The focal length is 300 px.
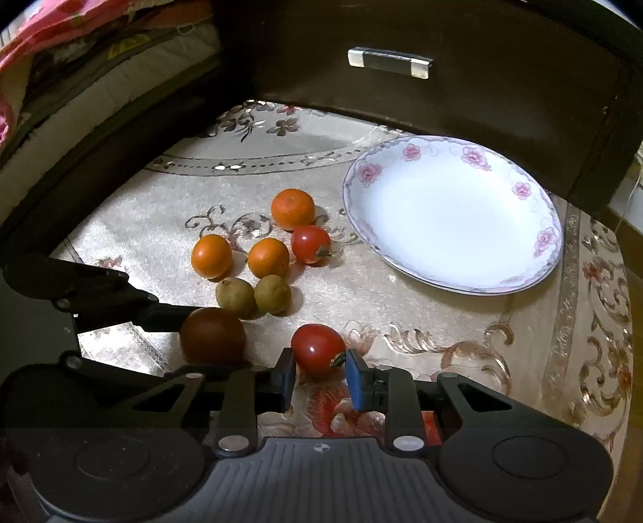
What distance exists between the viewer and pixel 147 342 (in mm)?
195

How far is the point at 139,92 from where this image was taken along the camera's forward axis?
28.3 cm

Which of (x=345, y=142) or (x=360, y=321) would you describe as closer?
(x=360, y=321)

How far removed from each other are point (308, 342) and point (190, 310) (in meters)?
0.083

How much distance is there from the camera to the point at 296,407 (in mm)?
167

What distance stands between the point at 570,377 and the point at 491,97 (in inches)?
10.19

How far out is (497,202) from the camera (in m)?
0.232

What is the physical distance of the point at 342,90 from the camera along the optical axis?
0.311 meters

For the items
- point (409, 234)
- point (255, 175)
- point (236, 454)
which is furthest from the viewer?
point (255, 175)

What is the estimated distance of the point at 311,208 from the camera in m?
0.233

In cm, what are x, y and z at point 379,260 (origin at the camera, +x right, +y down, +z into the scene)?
(4.2, -1.7, 22.1)

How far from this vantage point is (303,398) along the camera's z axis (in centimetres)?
16.9

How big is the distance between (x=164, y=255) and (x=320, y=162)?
181 mm

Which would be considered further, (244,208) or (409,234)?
(244,208)

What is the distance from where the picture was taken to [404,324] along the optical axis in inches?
7.49

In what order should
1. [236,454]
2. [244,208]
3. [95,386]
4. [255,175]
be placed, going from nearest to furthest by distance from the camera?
[236,454] < [95,386] < [244,208] < [255,175]

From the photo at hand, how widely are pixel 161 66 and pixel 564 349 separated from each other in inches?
21.47

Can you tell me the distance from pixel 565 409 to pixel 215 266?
0.272 meters

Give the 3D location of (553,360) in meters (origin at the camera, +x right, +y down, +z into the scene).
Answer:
(0.162, 0.054, 0.158)

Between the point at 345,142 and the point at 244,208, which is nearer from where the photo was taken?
the point at 244,208

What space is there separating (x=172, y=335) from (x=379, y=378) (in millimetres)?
164

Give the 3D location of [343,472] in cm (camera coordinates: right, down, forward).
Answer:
(0.4, 3.4, 4.6)

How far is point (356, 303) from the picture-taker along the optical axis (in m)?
0.203
